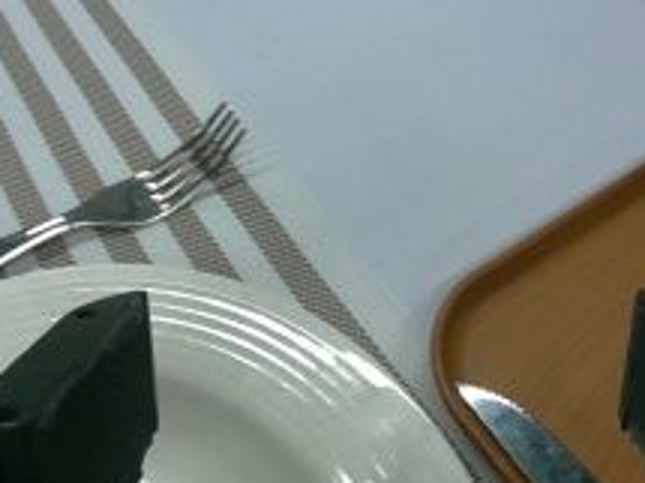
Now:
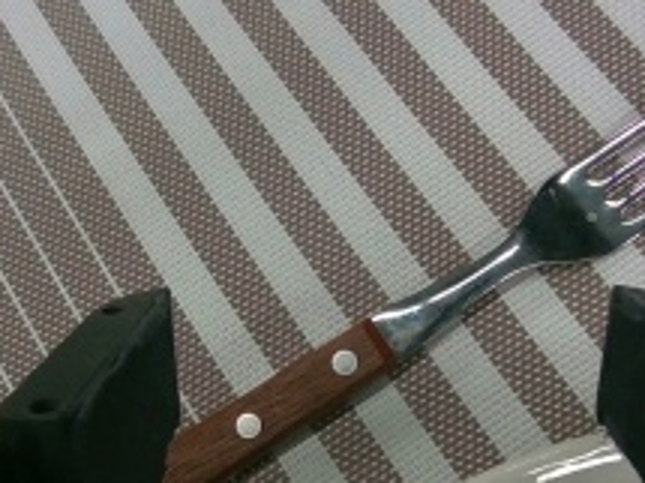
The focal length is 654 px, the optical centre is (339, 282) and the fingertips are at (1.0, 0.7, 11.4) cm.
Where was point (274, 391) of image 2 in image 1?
out of view
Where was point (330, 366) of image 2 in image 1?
out of view
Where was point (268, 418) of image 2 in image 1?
out of view
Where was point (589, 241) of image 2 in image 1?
[136, 214]
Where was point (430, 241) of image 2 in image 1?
[29, 207]
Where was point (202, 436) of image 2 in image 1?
out of view
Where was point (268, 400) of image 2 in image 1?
out of view
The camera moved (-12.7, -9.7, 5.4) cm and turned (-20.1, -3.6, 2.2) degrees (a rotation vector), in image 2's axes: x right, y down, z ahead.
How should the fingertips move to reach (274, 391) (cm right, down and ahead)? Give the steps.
Match in image 1: out of view, so can't triangulate
Depth ≈ 15.7 cm
Right of the camera = (x − centre x) × depth / focal length = (274 − 339) × 15.7 / 654 = -1.6 cm
Down from the camera = (y − centre y) × depth / focal length = (391 − 282) × 15.7 / 654 = 2.6 cm
Offset = (right, down, depth) − fingertips = (-1.6, 2.6, 15.7) − (1.0, 0.7, 11.4) = (-2.6, 1.9, 4.3) cm
Would the fingertips close on that exact spot? no
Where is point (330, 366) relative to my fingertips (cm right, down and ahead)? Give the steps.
Match in image 1: out of view, so can't triangulate
Depth ≈ 15.6 cm
Right of the camera = (x − centre x) × depth / focal length = (330 − 339) × 15.6 / 654 = -0.2 cm
Down from the camera = (y − centre y) × depth / focal length = (366 − 282) × 15.6 / 654 = 2.0 cm
Offset = (right, down, depth) − fingertips = (-0.2, 2.0, 15.6) − (1.0, 0.7, 11.4) = (-1.2, 1.3, 4.2) cm
Would the fingertips close on that exact spot? no
